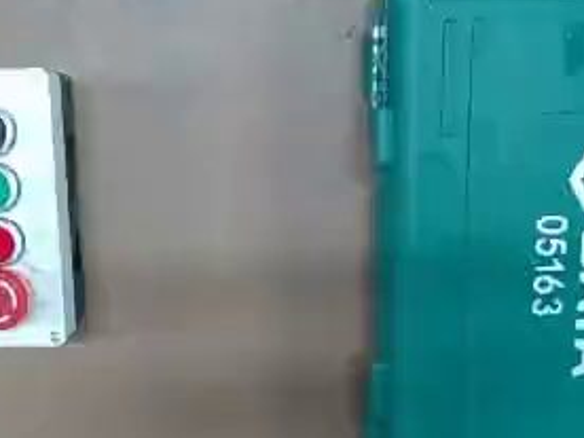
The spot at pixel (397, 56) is 62mm above the table.
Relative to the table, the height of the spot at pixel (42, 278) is 68mm.
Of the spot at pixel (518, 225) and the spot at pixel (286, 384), the spot at pixel (286, 384) is lower.
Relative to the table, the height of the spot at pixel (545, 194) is 69mm.
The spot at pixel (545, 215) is 69mm above the table.
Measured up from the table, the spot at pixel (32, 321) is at 70mm.
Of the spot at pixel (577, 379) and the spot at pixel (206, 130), the spot at pixel (206, 130) is lower.
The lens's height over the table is 562mm.
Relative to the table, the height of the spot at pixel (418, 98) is 69mm.
